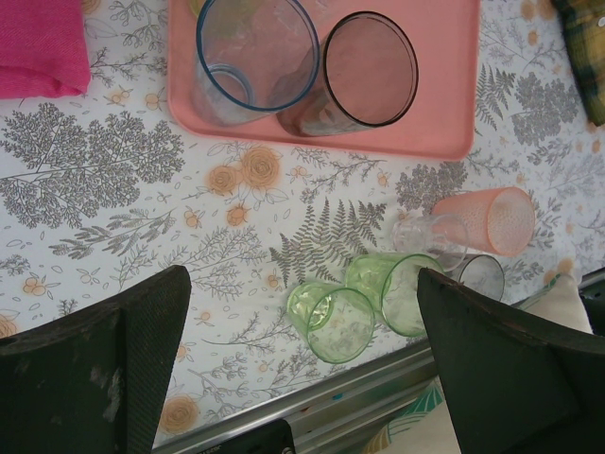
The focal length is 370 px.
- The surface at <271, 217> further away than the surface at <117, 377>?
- yes
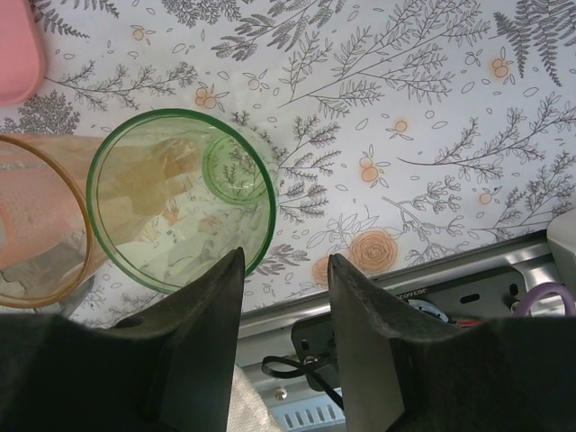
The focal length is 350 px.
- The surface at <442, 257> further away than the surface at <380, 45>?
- yes
